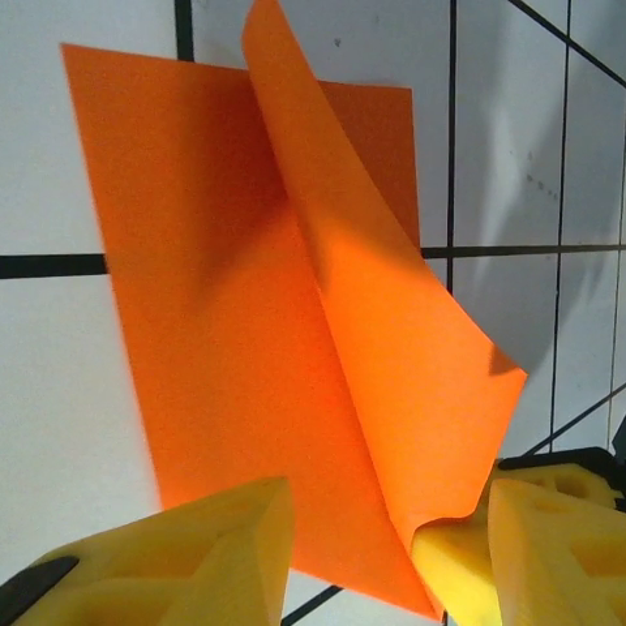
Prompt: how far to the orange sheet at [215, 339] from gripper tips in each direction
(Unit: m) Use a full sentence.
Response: Expressed in the hand's own frame, the displacement to the orange sheet at [215, 339] is 0.039 metres to the left, 0.015 metres up and 0.034 metres forward.

